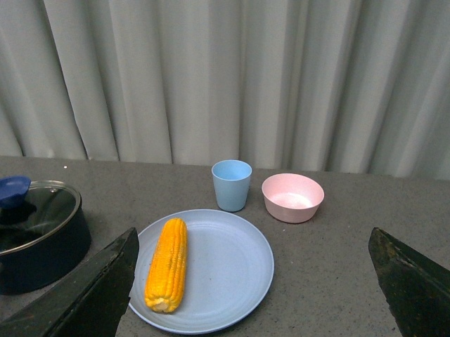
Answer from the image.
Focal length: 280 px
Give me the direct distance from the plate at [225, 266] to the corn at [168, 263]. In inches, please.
roughly 3.9 inches
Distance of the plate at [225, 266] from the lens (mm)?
roughly 439 millimetres
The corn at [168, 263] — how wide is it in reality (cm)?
roughly 4.9 centimetres
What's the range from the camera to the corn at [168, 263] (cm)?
roughly 38.3 centimetres
